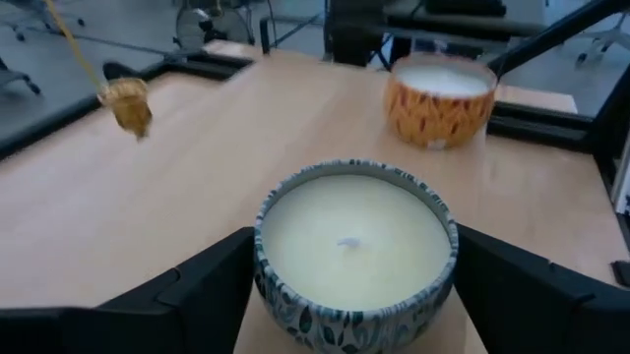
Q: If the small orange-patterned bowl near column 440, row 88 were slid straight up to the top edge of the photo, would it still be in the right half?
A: yes
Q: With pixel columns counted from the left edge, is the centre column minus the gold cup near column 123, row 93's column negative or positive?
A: positive
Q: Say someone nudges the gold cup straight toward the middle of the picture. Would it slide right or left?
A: right
